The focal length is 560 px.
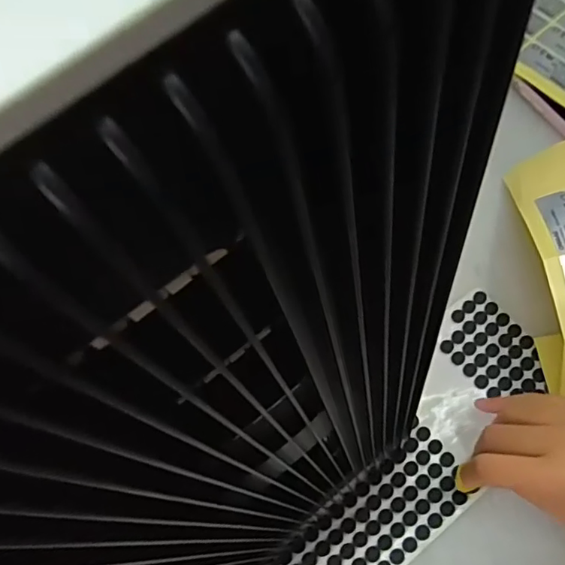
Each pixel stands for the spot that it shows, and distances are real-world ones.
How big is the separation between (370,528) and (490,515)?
0.079 meters

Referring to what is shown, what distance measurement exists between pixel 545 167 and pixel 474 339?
13.5 cm

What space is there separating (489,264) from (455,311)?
1.89 inches

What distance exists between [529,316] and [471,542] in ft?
0.527

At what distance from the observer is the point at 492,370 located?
0.367m

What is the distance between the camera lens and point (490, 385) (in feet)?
1.190

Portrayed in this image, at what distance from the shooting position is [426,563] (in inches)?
12.70

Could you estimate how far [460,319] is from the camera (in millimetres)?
387

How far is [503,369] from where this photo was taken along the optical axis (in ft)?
1.200

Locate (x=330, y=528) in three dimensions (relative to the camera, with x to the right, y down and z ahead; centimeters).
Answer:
(3.1, 15.9, 34.2)

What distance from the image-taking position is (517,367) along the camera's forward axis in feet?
1.193

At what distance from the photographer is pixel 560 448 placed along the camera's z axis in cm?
27.1

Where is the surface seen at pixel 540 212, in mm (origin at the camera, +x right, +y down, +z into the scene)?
(177, -48, 369)

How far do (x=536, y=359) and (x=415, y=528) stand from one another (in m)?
0.143

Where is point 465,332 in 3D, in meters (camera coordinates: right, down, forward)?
(0.131, 0.036, 0.382)

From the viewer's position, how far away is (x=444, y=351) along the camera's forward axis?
380 millimetres

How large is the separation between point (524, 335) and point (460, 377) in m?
0.056

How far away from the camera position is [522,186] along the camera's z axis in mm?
395
